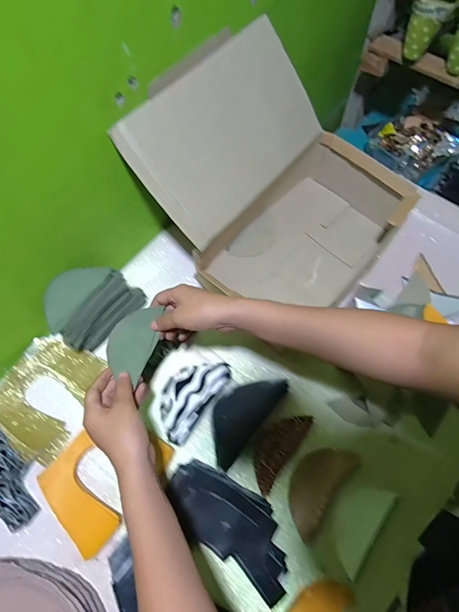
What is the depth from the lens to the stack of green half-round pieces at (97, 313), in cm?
55.8
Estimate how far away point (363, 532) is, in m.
0.462
